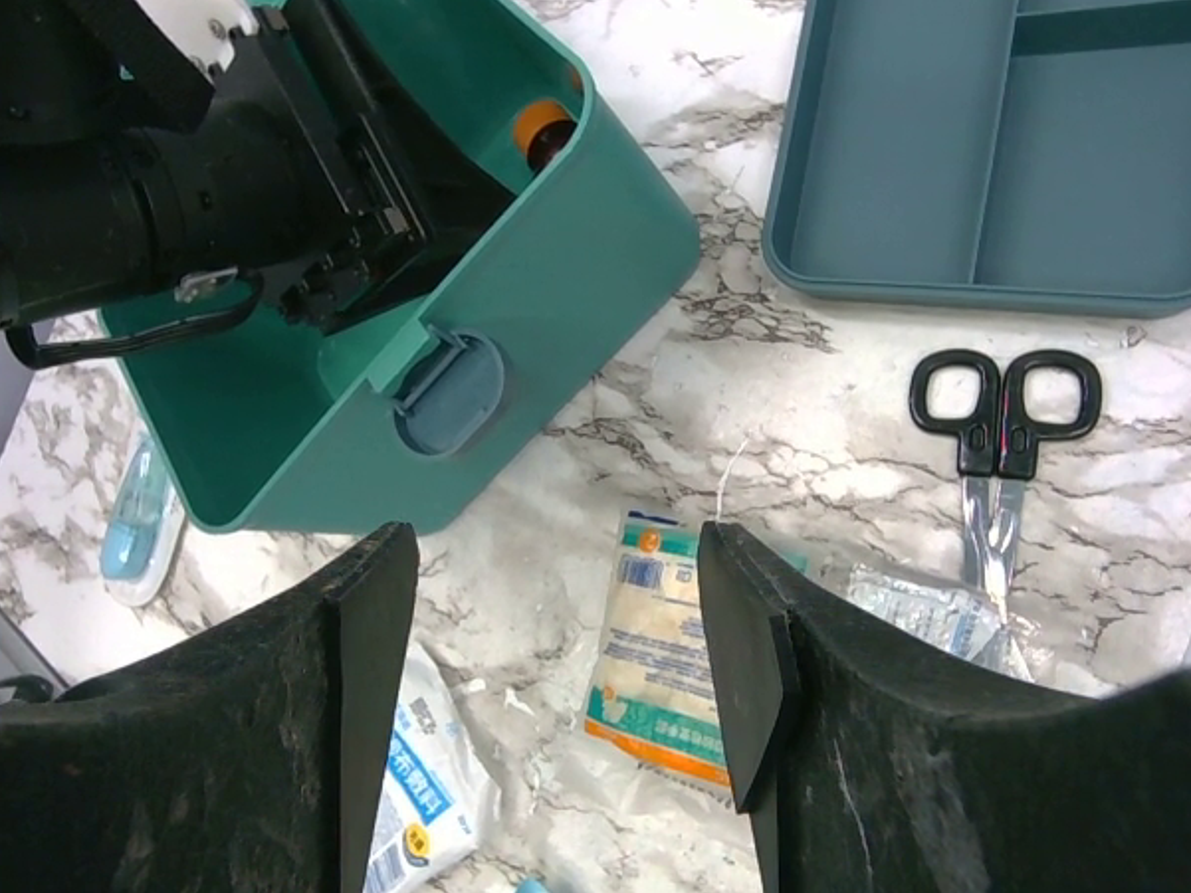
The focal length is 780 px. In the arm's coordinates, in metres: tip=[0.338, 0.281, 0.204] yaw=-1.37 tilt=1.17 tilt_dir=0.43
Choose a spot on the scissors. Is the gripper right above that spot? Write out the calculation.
Scissors: pixel (999, 436)
Going straight down, the gripper lands at: (786, 580)
Offset right in the picture ≈ 0.082 m
Offset up in the picture ≈ 0.049 m
Picture right, in the arm's axes = (cos(yaw), sin(yaw)) = (cos(-1.37), sin(-1.37)) = (0.199, -0.980)
Picture up, in the arm's axes = (-sin(yaw), cos(yaw)) = (0.980, 0.199)
Move = offset right · picture right + offset up · picture up = 0.082 · (0.199, -0.980) + 0.049 · (0.980, 0.199) = (0.064, -0.071) m
New position = tip + move = (0.338, 0.281) + (0.064, -0.071) = (0.402, 0.210) m
Length of the move = √(0.064² + (-0.071)²) = 0.096 m
Lined up (within 0.02 m)? 0.096 ≥ 0.02, so no
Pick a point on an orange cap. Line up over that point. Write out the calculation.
Orange cap: pixel (538, 115)
Going straight down, the gripper lands at: (786, 580)
Offset right in the picture ≈ -0.088 m
Offset up in the picture ≈ 0.209 m
Picture right, in the arm's axes = (cos(yaw), sin(yaw)) = (cos(-1.37), sin(-1.37)) = (0.199, -0.980)
Picture up, in the arm's axes = (-sin(yaw), cos(yaw)) = (0.980, 0.199)
Move = offset right · picture right + offset up · picture up = -0.088 · (0.199, -0.980) + 0.209 · (0.980, 0.199) = (0.187, 0.128) m
New position = tip + move = (0.338, 0.281) + (0.187, 0.128) = (0.525, 0.409) m
Length of the move = √(0.187² + 0.128²) = 0.227 m
Lined up already (within 0.02 m)? 0.227 ≥ 0.02, so no
